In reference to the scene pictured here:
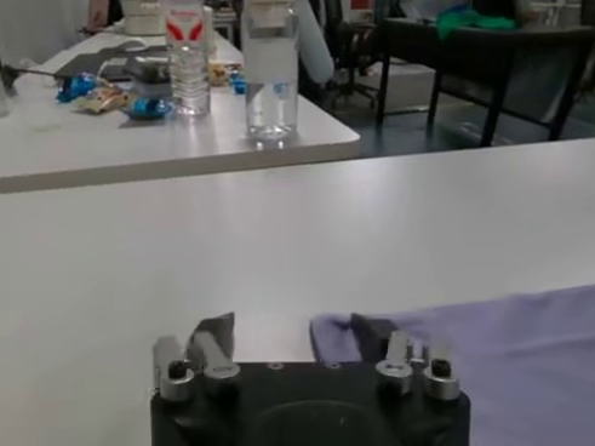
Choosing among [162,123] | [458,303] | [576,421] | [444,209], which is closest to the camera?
[576,421]

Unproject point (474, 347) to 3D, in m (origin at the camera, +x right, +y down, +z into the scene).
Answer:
(0.098, 0.069, 0.226)

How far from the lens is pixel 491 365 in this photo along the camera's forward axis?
0.705ft

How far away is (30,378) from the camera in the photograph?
0.202 meters

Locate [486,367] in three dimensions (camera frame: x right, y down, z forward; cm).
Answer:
(9.9, 7.6, 21.4)

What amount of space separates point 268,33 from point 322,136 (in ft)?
0.459

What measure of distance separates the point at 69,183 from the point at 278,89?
10.44 inches

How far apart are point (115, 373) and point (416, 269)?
203 millimetres

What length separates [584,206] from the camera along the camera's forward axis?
14.18 inches

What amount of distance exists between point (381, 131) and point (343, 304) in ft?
8.990

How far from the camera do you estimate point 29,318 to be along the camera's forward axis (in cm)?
23.7

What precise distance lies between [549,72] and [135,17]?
215.6 cm

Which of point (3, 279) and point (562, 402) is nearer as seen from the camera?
point (562, 402)

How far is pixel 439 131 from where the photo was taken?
2832mm

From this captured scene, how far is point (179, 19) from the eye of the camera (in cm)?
55.6

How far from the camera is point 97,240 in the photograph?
309 millimetres

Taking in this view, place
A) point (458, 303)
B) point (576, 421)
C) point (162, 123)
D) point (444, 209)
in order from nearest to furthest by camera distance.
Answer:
point (576, 421) → point (458, 303) → point (444, 209) → point (162, 123)

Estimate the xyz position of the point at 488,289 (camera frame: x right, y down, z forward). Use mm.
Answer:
(125, 43, 268)

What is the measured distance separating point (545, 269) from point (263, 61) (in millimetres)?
357

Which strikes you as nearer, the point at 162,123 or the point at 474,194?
the point at 474,194

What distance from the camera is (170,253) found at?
29.7 cm

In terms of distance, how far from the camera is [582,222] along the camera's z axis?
0.336 meters
